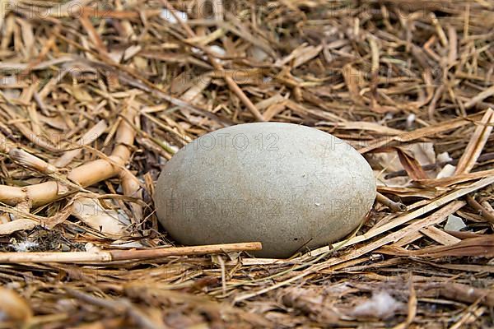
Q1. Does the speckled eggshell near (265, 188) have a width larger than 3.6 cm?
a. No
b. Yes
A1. b

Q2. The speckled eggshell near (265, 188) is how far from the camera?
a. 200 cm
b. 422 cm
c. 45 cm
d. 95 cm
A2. c

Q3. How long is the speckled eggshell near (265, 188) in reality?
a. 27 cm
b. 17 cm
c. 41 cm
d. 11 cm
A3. d

